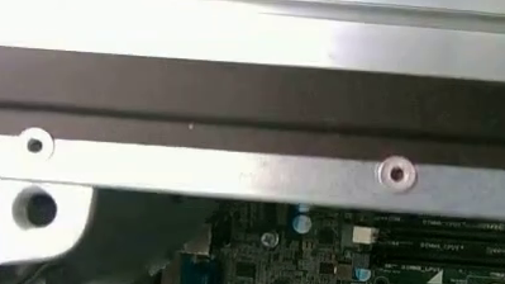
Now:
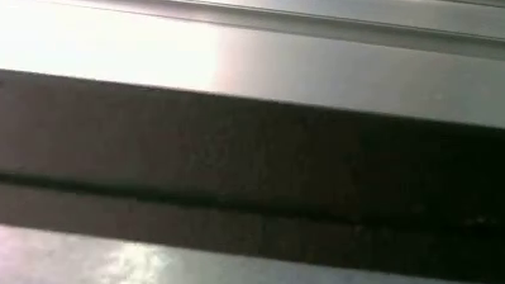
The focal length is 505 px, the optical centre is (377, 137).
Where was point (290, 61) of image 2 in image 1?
[463, 54]
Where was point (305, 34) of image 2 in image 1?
[473, 29]
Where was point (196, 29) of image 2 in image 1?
[377, 30]
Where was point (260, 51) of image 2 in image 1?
[435, 46]
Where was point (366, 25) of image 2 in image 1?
out of view
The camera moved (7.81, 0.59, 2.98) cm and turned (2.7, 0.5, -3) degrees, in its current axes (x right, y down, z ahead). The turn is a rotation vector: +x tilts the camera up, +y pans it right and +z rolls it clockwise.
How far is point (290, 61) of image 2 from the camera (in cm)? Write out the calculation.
In image 1: (463, 54)
Lens distortion: small
With the camera's turn undone = (463, 54) rotated by (-2.7, -0.5, 3) degrees = (462, 83)
Disparity in x = 462 - 290 = 172 px
Pixels from centre = 462 - 377 = 85 px
Depth = (focal length * move right - pixels from centre * move ahead) / disparity = (505 * 7.81 - 85 * 2.98) / 172 = (3944.05 - 253.3) / 172 = 3690.75 / 172 = 21.5 cm
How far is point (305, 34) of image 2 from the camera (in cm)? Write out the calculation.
In image 1: (473, 29)
Lens distortion: small
With the camera's turn undone = (473, 29) rotated by (-2.7, -0.5, 3) degrees = (472, 59)
Disparity in x = 472 - 305 = 167 px
Pixels from centre = 472 - 377 = 95 px
Depth = (focal length * move right - pixels from centre * move ahead) / disparity = (505 * 7.81 - 95 * 2.98) / 167 = (3944.05 - 283.1) / 167 = 3660.95 / 167 = 21.9 cm
